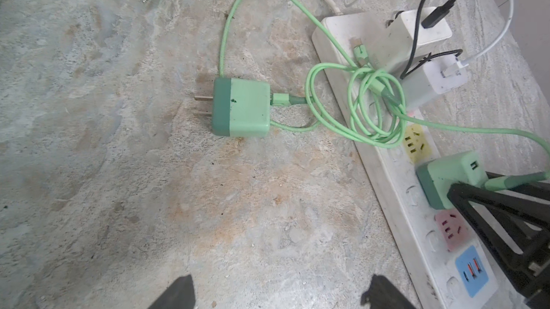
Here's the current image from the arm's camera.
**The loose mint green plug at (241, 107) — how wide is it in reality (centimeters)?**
Width-wise, the loose mint green plug at (241, 107) comes in at 4.4 centimeters.

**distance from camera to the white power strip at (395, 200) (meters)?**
The white power strip at (395, 200) has a depth from the camera of 0.248 meters.

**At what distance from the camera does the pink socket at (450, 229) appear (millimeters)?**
The pink socket at (450, 229) has a depth from the camera of 261 millimeters.

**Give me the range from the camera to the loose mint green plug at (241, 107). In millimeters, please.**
Along the camera's viewing axis, the loose mint green plug at (241, 107) is 197 millimeters out.

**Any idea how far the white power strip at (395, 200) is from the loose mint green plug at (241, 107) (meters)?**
A string stretched from the white power strip at (395, 200) to the loose mint green plug at (241, 107) would measure 0.170 meters.

